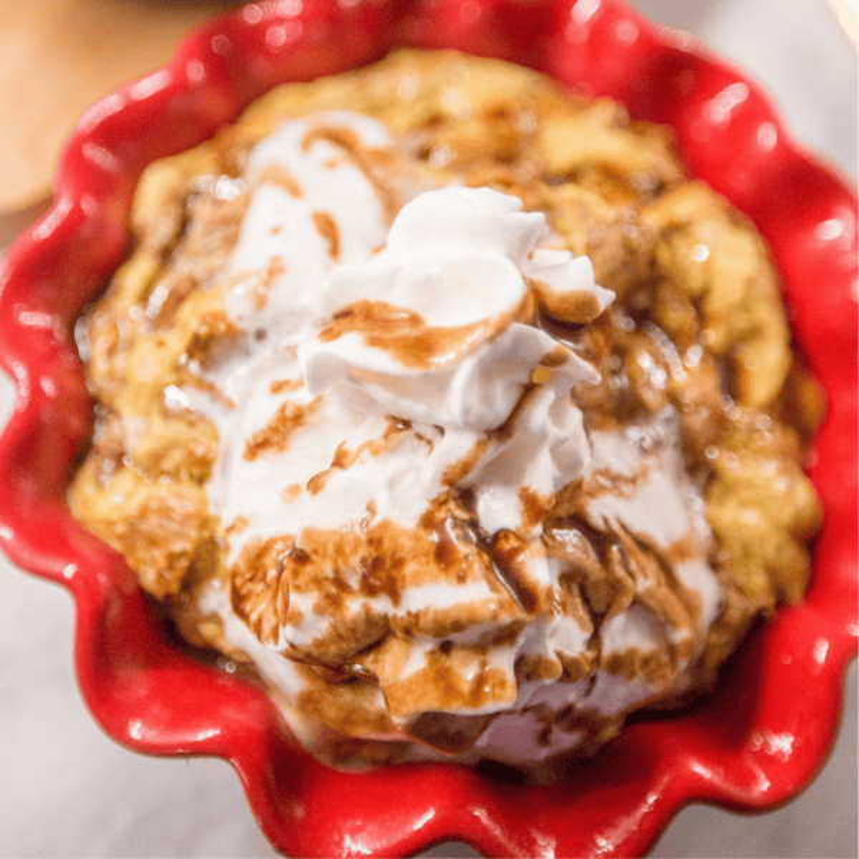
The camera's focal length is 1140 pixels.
What is the distance between the camera and the whipped cream? I need it in cm. Don't use digits.
Fifteen centimetres
Is the spot at (606, 272) or is the spot at (455, 278) the farther one from the camera?
The spot at (606, 272)
What's the length of the vector from the spot at (606, 272) to the whipped cream near (434, 461)? I need it in cm. Don't use digits.
Five centimetres
